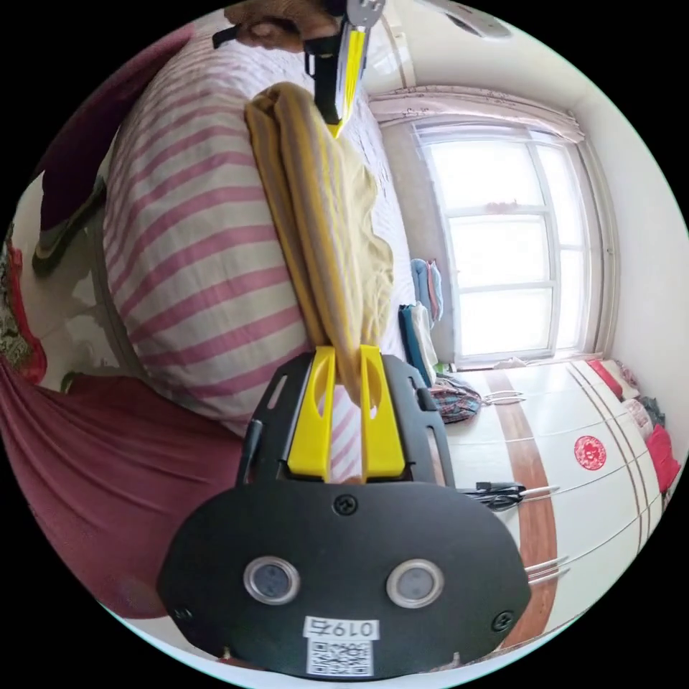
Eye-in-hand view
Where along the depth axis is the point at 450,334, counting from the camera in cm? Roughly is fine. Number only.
270
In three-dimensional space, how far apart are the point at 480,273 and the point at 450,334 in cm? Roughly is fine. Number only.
99
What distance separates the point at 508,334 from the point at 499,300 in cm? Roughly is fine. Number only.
54
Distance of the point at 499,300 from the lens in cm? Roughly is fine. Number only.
234
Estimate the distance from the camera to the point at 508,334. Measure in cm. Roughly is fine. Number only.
242
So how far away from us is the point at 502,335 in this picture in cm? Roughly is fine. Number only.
247
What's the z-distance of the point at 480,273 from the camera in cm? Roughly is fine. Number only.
231
